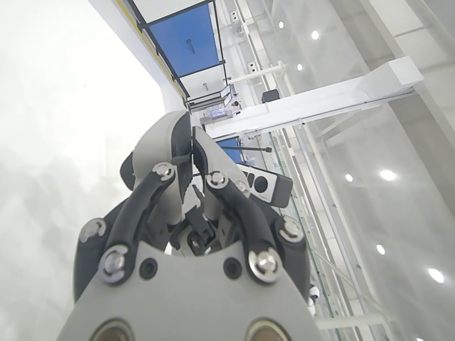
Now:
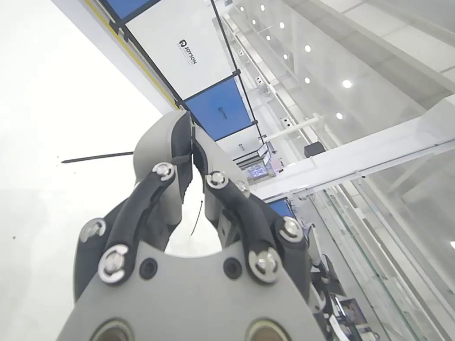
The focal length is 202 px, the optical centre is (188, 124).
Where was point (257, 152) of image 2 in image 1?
[219, 93]
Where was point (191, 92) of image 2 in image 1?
[157, 14]
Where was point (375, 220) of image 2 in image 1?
[301, 157]
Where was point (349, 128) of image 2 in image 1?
[304, 79]
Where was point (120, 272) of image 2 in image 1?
on the gripper
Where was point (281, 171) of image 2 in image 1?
[238, 113]
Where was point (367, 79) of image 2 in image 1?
[334, 32]
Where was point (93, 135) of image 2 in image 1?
out of view
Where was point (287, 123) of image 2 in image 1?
[252, 68]
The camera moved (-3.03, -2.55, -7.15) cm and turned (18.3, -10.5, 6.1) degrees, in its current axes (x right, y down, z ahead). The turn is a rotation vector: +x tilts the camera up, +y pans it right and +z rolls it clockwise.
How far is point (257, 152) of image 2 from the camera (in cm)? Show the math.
Same point in image 1: (219, 93)
Lens distortion: small
With the camera's turn undone = (219, 93) rotated by (-18.3, 10.5, -6.1) degrees = (258, 153)
Shift in x = 258 − 257 = 1 px, too small to triangulate
Estimated depth ≈ 415.8 cm
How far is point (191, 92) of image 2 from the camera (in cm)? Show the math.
Same point in image 1: (157, 14)
Lens distortion: small
With the camera's turn undone = (157, 14) rotated by (-18.3, 10.5, -6.1) degrees = (189, 90)
Shift in x = 189 − 191 = -2 px, too small to triangulate
Estimated depth ≈ 267.6 cm
